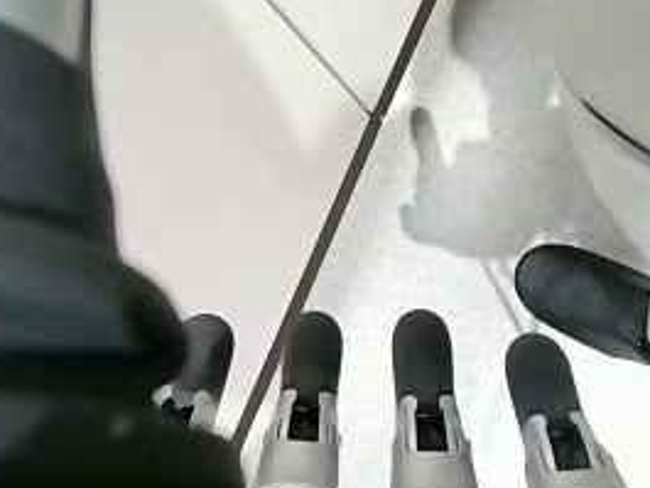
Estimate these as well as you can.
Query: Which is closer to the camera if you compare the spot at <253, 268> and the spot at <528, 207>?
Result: Measured from the camera, the closer of the spot at <253, 268> and the spot at <528, 207> is the spot at <253, 268>.
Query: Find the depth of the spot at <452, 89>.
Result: Relative to the camera, the spot at <452, 89> sits at a depth of 65.1 centimetres.
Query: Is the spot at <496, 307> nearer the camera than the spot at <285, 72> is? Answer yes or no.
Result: no
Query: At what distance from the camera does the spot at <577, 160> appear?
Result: From where the picture was taken, the spot at <577, 160> is about 62.6 centimetres away.
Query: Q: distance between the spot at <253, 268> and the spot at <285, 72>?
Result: The spot at <253, 268> and the spot at <285, 72> sit about 13.6 centimetres from each other.
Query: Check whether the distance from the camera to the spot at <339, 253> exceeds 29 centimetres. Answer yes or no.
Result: yes
